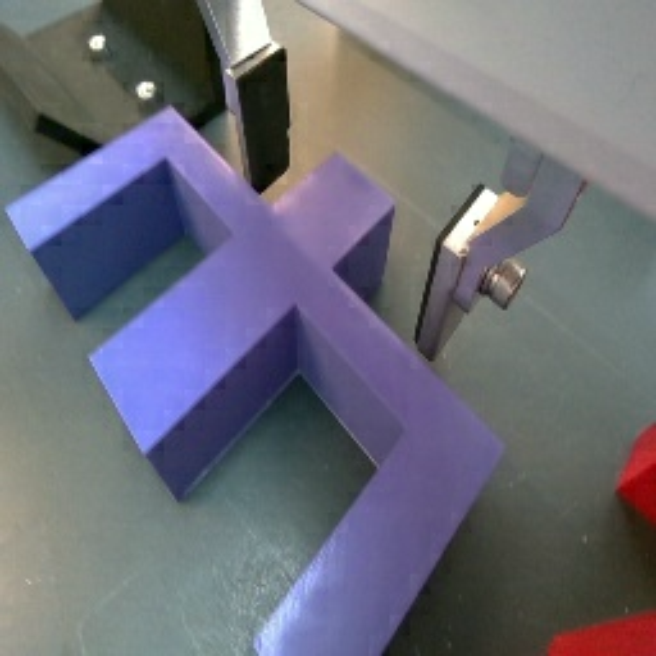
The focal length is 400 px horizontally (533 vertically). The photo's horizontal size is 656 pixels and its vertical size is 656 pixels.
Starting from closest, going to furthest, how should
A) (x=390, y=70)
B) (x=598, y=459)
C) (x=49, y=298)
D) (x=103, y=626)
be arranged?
1. (x=103, y=626)
2. (x=598, y=459)
3. (x=49, y=298)
4. (x=390, y=70)

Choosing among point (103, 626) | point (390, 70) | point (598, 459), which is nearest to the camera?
point (103, 626)

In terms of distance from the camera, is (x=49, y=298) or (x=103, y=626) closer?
(x=103, y=626)

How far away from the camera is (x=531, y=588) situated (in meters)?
0.12

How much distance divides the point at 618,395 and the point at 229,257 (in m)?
0.14

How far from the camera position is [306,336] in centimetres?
12.6

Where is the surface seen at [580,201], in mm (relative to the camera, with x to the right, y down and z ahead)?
(122, -44, 186)

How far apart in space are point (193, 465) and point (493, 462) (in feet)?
0.28

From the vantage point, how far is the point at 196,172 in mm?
147

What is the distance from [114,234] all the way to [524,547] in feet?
0.53

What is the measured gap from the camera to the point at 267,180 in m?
0.19

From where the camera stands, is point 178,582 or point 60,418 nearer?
point 178,582

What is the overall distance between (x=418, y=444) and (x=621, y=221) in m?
0.15

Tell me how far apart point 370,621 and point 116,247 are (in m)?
0.13

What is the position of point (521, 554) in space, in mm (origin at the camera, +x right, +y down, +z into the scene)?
(60, 51, 119)

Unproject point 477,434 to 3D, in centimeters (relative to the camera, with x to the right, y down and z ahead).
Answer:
(4.1, 2.1, 10.3)

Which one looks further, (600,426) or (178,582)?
(600,426)

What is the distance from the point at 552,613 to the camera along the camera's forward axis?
112mm

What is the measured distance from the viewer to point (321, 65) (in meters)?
0.23

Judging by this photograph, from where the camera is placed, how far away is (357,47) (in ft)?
0.80

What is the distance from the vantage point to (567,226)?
17.9cm

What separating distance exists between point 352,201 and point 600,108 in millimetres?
92

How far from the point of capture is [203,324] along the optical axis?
0.387ft
